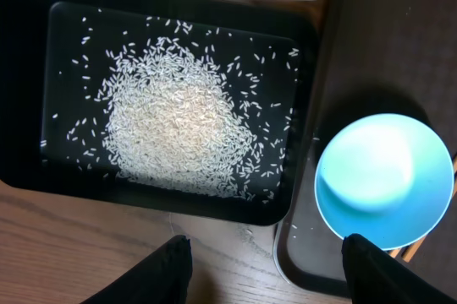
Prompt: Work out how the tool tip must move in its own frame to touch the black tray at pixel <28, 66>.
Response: left: 22.0 cm, then up: 3.3 cm, then forward: 19.2 cm

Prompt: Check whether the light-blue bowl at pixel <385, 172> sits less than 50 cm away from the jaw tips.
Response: yes

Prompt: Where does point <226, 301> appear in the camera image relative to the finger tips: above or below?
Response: below

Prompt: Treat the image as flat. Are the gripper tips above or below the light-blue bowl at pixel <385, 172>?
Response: below

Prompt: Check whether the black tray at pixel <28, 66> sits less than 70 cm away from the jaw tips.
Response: yes

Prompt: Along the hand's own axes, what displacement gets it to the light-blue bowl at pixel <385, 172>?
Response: right: 12.3 cm, then down: 6.9 cm, then forward: 17.1 cm

